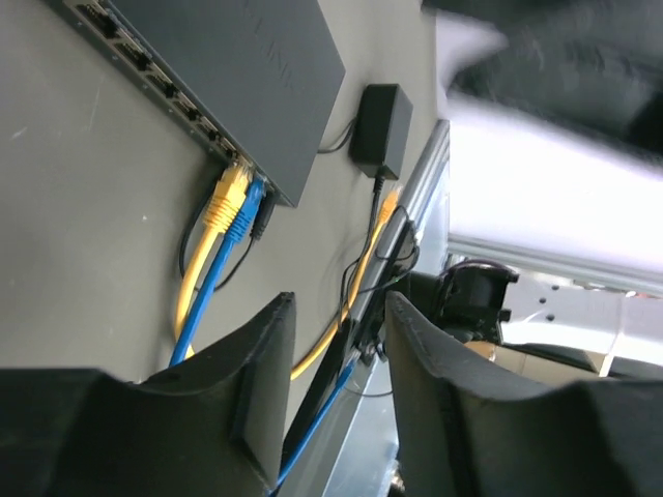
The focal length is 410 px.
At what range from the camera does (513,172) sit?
69.3 cm

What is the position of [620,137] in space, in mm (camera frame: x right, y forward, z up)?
(96, 135, 38)

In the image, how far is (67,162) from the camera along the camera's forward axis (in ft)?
0.466

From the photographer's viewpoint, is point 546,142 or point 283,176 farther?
point 546,142

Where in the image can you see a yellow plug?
[226,197]

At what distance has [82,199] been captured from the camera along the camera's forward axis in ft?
0.490

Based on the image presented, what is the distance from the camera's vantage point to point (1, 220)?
12.7 cm

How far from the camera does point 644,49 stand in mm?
120

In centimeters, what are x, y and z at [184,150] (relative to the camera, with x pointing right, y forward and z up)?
(-7.1, 18.9, 4.6)

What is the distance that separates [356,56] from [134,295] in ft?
0.833

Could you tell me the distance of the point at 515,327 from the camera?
42.3 centimetres

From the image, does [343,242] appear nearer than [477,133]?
Yes

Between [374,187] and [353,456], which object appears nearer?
[374,187]

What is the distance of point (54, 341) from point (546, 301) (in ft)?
1.375

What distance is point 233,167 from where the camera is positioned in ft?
0.654

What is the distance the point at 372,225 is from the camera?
0.437m

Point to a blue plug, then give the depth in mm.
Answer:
(252, 202), 210 mm

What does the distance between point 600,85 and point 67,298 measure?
0.201 m

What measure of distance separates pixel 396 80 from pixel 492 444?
424 millimetres
